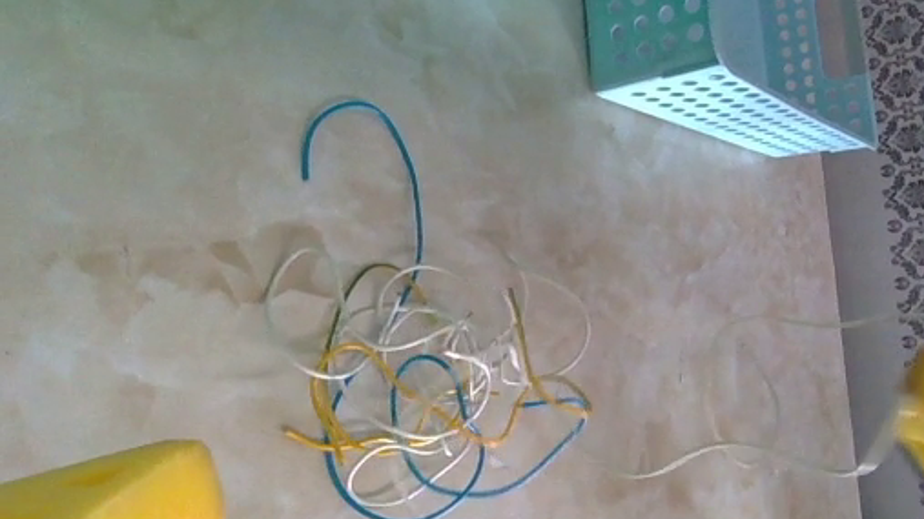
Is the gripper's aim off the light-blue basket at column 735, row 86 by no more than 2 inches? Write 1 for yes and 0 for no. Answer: 0
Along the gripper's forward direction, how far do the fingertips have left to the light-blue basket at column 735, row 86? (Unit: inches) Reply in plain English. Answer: The gripper's remaining advance to be level with the light-blue basket at column 735, row 86 is 11.9 inches.
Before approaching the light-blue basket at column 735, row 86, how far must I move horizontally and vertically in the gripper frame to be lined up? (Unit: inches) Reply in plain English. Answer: The alignment correction needed for the light-blue basket at column 735, row 86 in the gripper's own frame is 3.3 inches right and 1.2 inches down.
